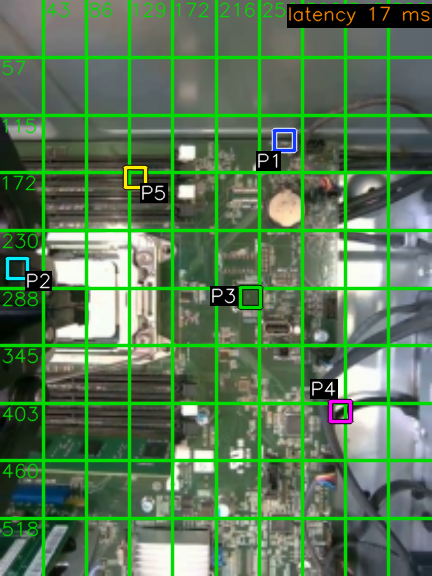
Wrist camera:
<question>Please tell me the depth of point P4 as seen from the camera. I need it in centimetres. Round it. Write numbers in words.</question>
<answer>twenty-one centimetres</answer>
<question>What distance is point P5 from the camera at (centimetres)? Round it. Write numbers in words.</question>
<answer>twenty centimetres</answer>
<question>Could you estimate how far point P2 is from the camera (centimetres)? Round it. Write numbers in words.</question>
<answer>nine centimetres</answer>
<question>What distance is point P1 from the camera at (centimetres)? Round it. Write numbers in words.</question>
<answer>twenty centimetres</answer>
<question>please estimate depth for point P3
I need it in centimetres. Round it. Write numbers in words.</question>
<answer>twenty centimetres</answer>
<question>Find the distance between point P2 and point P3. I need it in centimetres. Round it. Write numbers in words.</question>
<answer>thirteen centimetres</answer>
